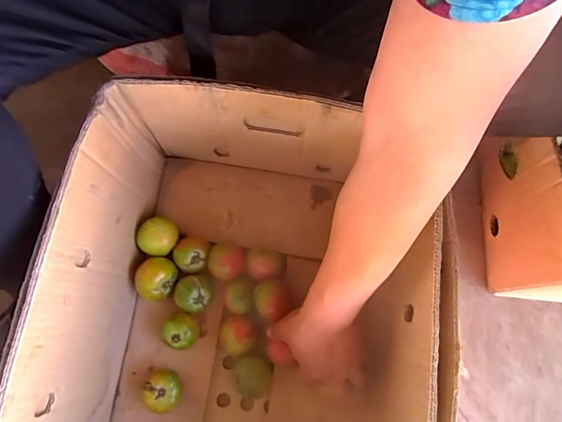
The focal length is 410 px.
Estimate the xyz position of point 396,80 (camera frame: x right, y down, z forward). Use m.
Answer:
(0.068, -0.076, 0.238)

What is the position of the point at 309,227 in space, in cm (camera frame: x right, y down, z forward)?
(4.1, 2.4, 57.2)

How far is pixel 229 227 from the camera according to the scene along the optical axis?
565 mm

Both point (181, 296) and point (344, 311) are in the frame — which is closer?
point (344, 311)

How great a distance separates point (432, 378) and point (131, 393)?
1.238 feet

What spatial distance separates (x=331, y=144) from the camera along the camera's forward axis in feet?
1.57

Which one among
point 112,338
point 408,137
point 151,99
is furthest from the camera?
point 112,338

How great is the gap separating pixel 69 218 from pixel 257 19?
10.15 inches

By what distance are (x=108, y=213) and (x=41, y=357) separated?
16.2 cm

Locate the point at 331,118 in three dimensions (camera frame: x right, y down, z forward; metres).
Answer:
(0.052, -0.095, 0.421)

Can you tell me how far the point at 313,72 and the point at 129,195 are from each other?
0.29m

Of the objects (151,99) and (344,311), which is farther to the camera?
(151,99)

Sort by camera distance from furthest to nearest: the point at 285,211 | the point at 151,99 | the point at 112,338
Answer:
1. the point at 285,211
2. the point at 112,338
3. the point at 151,99

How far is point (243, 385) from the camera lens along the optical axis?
514mm

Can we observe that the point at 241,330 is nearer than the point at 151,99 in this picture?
No

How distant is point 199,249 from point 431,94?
0.38 metres

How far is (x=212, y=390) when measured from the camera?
0.54 meters

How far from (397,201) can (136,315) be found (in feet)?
1.34

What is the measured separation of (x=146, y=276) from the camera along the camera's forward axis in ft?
1.68

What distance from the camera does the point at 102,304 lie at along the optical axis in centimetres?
48.0

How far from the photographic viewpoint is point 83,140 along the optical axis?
0.39 meters

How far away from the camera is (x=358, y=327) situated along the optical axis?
0.45 metres

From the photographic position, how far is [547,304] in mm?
586
